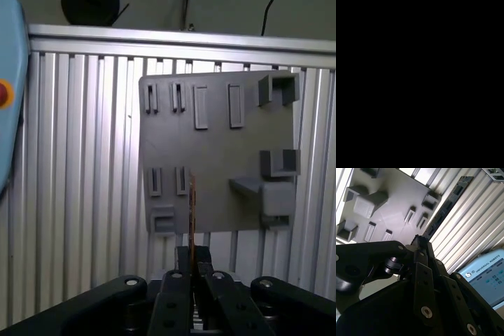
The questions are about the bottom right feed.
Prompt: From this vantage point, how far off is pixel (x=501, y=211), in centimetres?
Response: 36 cm

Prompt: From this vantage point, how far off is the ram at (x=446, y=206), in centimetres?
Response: 14 cm

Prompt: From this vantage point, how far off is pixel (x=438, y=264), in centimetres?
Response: 12 cm

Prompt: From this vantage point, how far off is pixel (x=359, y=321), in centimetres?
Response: 5 cm

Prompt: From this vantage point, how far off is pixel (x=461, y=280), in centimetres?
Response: 11 cm

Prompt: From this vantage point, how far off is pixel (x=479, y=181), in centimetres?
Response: 33 cm

